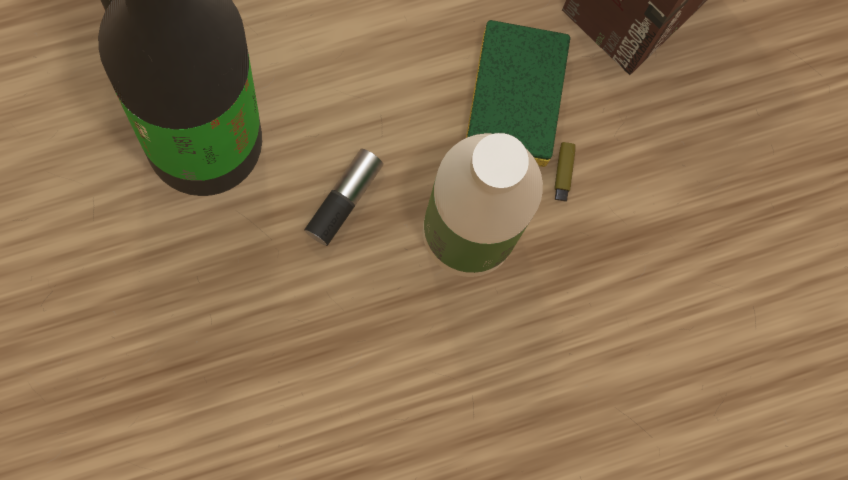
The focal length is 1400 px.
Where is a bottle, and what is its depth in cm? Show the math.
Position in the image: (481, 203)
Edge pixels: (436, 176), (523, 230)
Size in pixels = √((523 − 436)² + (230 − 176)²) = 102 px
True size ≈ 5.7 cm
Depth = focal length × true size ÷ size in pixels = 1400 × 5.7 ÷ 102 = 78.2 cm
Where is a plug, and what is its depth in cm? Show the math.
Position in the image: (564, 171)
Edge pixels: (560, 200), (568, 143)
Size in pixels = √((568 − 560)² + (200 − 143)²) = 58 px
True size ≈ 3.8 cm
Depth = focal length × true size ÷ size in pixels = 1400 × 3.8 ÷ 58 = 91.7 cm
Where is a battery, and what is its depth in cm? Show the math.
Position in the image: (344, 197)
Edge pixels: (314, 239), (373, 154)
Size in pixels = √((373 − 314)² + (239 − 154)²) = 103 px
True size ≈ 6.7 cm
Depth = focal length × true size ÷ size in pixels = 1400 × 6.7 ÷ 103 = 91.1 cm
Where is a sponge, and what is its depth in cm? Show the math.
Position in the image: (520, 86)
Edge pixels: (475, 86), (560, 100)
Size in pixels = √((560 − 475)² + (100 − 86)²) = 86 px
True size ≈ 5.6 cm
Depth = focal length × true size ÷ size in pixels = 1400 × 5.6 ÷ 86 = 91.2 cm
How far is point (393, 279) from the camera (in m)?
0.900
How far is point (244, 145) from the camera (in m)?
0.845
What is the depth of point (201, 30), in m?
0.691
